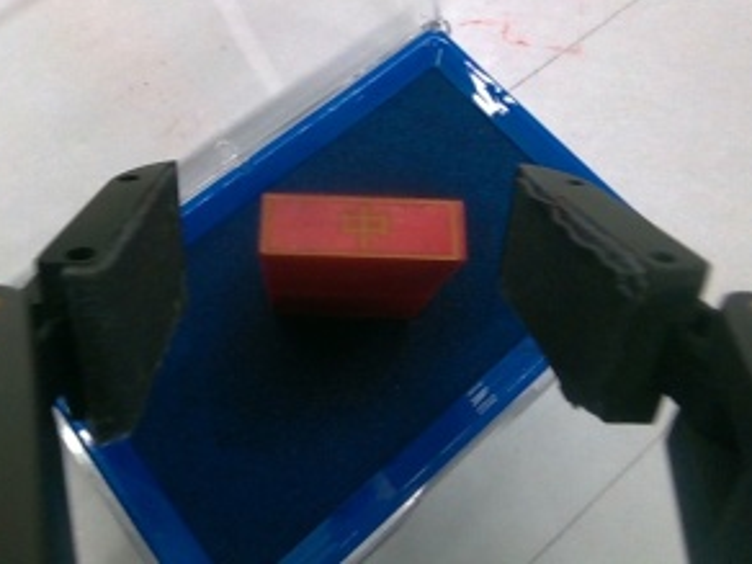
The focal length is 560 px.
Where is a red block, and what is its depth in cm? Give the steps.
Pixel: (361, 256)
Edges: (258, 251), (464, 259)
Size in the image = √((464 − 258)² + (259 − 251)²) = 206 px
Actual size ≈ 3.2 cm
Depth = focal length × actual size ÷ size in the image = 560 × 3.2 ÷ 206 = 8.7 cm
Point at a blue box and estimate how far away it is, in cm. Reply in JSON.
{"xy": [302, 459], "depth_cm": 11.8}
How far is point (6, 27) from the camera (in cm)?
17.0
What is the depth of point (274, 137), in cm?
13.9
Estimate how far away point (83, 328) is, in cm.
7.0
